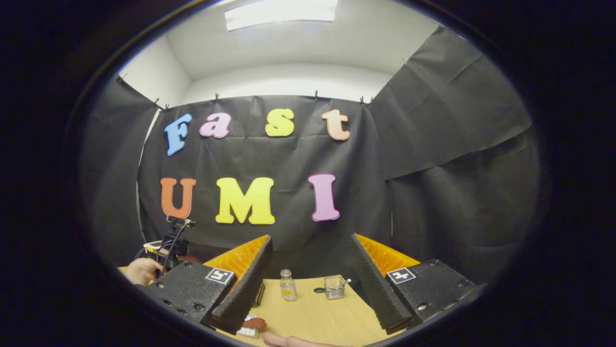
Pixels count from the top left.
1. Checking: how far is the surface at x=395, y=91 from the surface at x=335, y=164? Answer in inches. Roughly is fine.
28 inches.
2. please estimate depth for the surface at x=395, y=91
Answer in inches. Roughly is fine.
30 inches.
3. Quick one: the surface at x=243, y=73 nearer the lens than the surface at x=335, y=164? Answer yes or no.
No.
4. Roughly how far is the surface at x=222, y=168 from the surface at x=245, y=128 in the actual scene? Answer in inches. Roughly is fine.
14 inches.
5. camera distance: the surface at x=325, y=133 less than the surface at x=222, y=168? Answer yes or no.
No.
